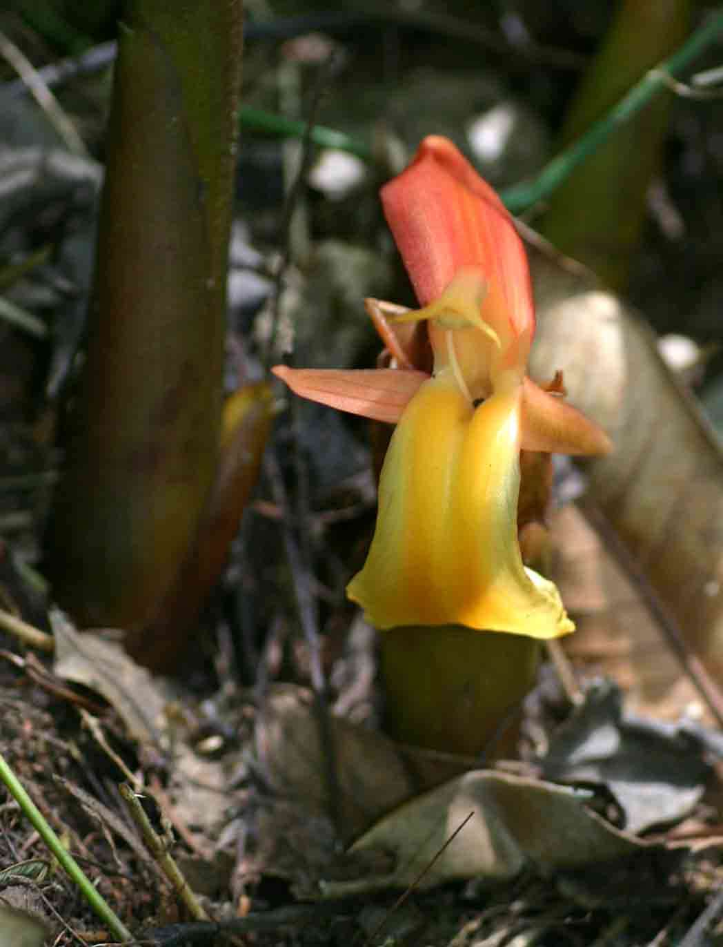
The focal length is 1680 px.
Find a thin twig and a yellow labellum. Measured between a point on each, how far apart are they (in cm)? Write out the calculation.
Thin twig: at (310, 638), depth ≈ 31.4 cm
Yellow labellum: at (454, 522), depth ≈ 24.1 cm
Gap across the image ≈ 3.3 cm
Depth gap = 31.4 - 24.1 = 7.3 cm
Distance = sqrt(gap across the image^2 + depth gap^2) = sqrt(3.3^2 + 7.3^2) = 8.0 cm
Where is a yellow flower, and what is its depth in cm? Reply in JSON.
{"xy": [457, 414], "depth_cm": 24.7}
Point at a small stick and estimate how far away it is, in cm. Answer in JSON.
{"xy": [161, 852], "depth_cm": 25.6}
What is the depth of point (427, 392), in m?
0.249
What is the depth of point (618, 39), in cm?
39.7
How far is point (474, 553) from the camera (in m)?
0.241
